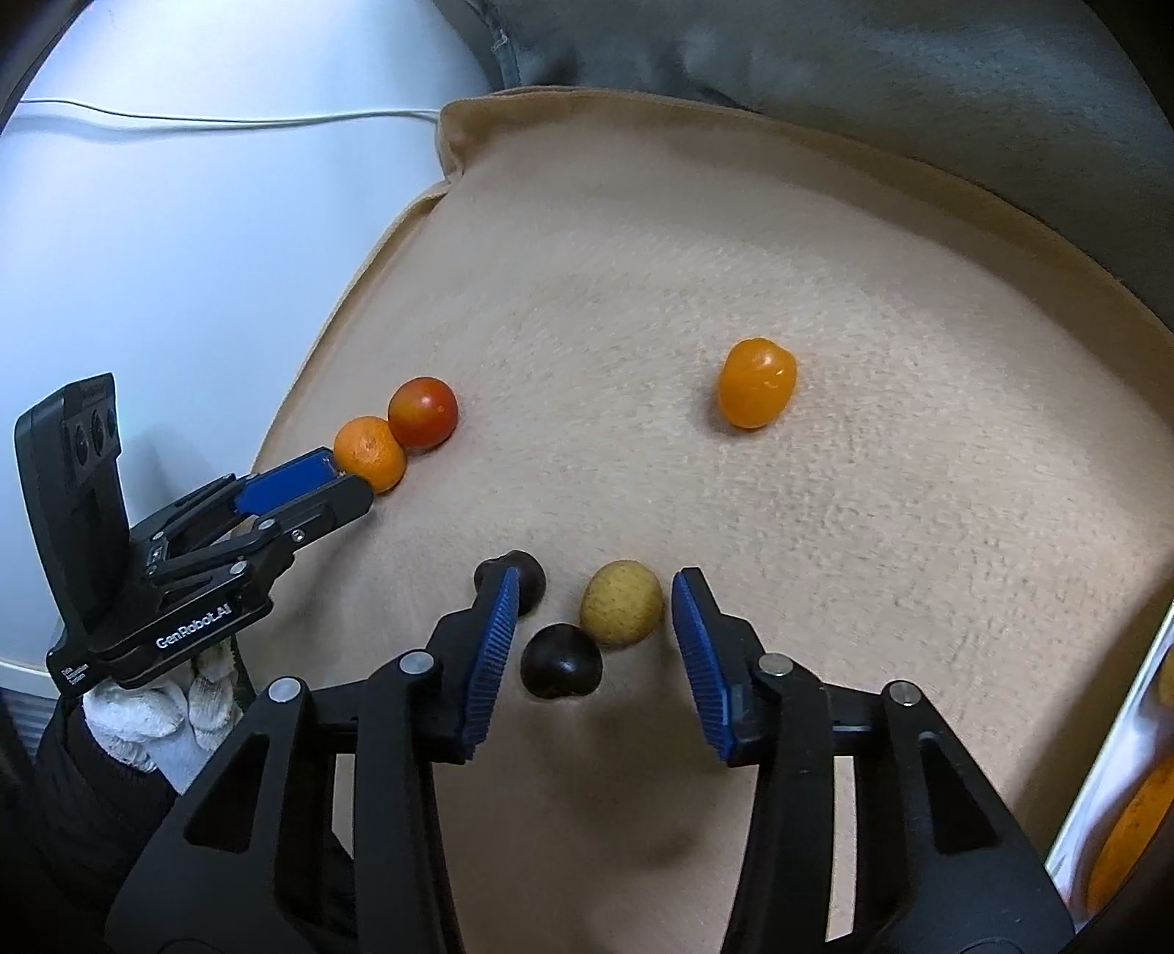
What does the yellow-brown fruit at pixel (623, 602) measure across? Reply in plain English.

2.6 cm wide.

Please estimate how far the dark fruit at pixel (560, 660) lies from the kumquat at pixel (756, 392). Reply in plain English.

Straight line: 9.5 cm.

